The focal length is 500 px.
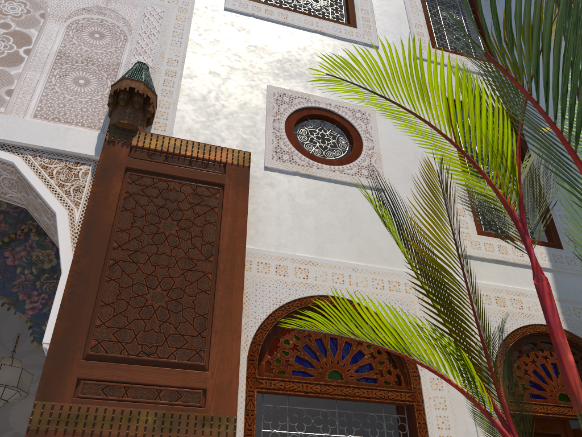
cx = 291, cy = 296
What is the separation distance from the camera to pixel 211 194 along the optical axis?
1.93m

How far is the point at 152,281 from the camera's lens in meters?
1.68

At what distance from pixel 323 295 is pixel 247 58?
139cm

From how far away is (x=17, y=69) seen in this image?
2.08m

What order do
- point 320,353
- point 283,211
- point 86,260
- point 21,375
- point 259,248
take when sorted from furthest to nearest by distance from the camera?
point 21,375 > point 283,211 > point 259,248 > point 320,353 > point 86,260

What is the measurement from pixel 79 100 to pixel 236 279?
107 centimetres

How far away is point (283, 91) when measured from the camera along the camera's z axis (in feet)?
8.04

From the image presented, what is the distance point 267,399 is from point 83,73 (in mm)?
2734

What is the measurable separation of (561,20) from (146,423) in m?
1.38

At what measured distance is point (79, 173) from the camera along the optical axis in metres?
1.89

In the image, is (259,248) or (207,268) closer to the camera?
(207,268)

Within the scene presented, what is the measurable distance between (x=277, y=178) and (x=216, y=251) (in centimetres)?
53

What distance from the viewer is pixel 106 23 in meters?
2.36

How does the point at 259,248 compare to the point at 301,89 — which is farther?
the point at 301,89

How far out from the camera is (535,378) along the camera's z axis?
199cm

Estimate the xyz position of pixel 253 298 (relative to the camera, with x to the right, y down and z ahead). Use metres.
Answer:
(-0.14, 0.00, 1.82)

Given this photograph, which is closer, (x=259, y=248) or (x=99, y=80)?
(x=259, y=248)

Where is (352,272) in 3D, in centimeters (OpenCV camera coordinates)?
(24, -10, 199)

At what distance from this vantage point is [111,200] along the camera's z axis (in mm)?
1795

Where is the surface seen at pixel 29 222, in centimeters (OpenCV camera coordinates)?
(-107, -31, 205)

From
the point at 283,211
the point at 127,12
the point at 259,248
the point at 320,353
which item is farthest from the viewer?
the point at 127,12

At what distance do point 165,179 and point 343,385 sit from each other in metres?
1.02

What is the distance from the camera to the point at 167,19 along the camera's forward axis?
250 cm
